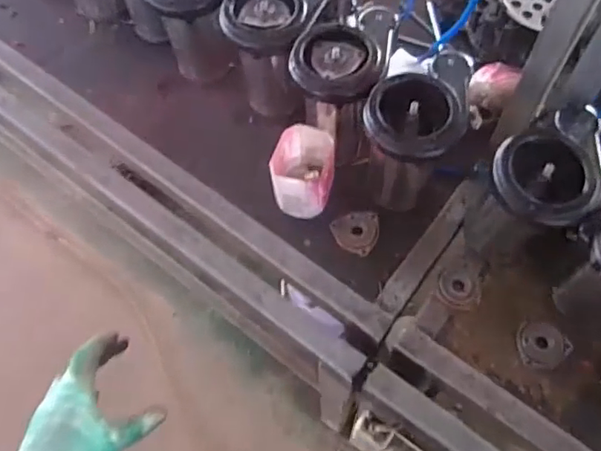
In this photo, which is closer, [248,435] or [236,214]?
[236,214]

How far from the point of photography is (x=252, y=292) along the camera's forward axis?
72.8 cm

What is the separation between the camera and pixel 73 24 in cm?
95.2

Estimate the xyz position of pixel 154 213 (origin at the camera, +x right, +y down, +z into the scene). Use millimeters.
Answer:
(-210, -18, 791)

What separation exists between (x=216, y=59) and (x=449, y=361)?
570 mm

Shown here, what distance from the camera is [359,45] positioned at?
681 millimetres

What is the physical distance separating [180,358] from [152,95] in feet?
2.448

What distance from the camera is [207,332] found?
1426 millimetres

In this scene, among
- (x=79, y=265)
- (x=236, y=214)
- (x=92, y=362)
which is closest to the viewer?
(x=92, y=362)

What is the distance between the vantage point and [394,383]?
654 mm

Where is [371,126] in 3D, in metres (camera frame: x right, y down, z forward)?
(0.084, -0.116, 0.622)

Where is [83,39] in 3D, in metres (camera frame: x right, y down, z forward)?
(-0.369, -0.318, 0.933)

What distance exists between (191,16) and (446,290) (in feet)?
1.701

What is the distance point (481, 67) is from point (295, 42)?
1.020 feet

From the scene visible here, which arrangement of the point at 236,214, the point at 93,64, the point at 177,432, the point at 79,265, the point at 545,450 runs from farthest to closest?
the point at 79,265 → the point at 177,432 → the point at 93,64 → the point at 236,214 → the point at 545,450

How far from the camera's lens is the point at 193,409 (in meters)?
1.367

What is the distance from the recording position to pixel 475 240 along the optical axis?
0.722m

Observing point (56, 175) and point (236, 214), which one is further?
point (56, 175)

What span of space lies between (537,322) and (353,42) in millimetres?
445

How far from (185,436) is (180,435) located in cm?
1.2

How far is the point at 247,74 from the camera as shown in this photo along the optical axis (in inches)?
32.23

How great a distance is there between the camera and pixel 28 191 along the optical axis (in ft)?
5.646

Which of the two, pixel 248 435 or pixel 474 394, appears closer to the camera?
pixel 474 394
